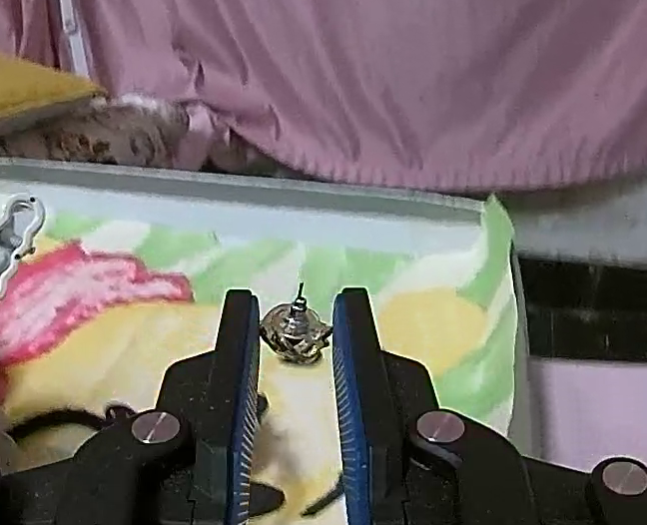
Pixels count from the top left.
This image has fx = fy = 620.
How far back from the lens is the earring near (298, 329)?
140 millimetres

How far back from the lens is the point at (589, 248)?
1334 millimetres

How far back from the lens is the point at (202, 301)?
296 millimetres

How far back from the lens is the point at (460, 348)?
260 millimetres

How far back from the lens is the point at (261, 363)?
256 millimetres

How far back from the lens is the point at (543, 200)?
1299 millimetres

